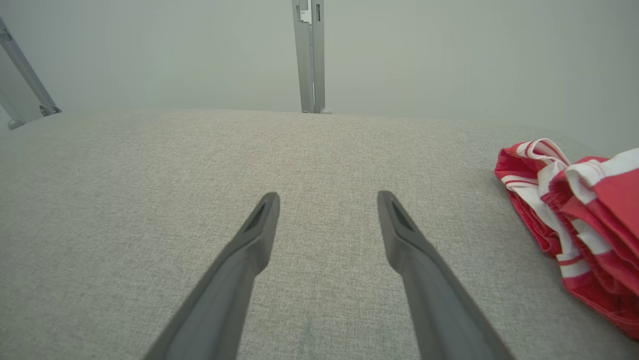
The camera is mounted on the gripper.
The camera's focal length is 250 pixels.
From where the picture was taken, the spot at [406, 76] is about 60.8 cm away.
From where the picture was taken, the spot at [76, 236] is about 21.0 cm away.
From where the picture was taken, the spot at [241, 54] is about 63.3 cm away.
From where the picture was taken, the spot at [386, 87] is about 63.1 cm away.
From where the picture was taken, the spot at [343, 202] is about 23.0 cm away.
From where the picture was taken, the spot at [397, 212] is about 9.5 cm away.
